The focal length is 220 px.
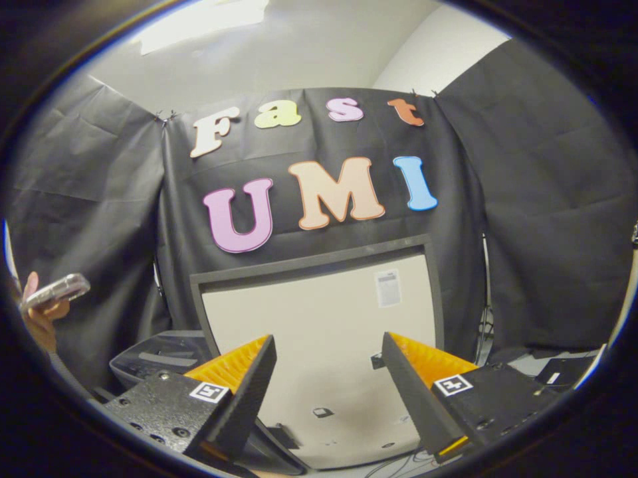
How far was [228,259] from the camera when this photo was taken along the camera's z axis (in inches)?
31.57

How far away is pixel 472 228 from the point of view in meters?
0.88

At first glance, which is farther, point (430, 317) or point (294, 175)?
point (294, 175)

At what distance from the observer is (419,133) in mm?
939

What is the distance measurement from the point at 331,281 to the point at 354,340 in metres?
0.11

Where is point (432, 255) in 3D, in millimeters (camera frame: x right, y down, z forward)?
(182, 29, 317)

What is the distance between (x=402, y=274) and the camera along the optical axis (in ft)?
1.01

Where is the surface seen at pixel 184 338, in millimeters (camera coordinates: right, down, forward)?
(-429, 349, 518)

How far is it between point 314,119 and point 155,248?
98.9 cm

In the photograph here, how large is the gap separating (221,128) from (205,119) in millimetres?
165

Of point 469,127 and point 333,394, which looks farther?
point 469,127

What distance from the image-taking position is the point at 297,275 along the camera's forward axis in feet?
0.95

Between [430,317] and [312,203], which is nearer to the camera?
[430,317]

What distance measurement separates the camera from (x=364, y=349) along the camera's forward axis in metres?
0.29

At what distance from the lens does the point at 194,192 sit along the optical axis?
2.725 ft

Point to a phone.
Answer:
(56, 291)

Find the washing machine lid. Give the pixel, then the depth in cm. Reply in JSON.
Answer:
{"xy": [325, 332], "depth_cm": 28.6}

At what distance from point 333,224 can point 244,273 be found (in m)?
0.57

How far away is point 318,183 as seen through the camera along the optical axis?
81.6 centimetres
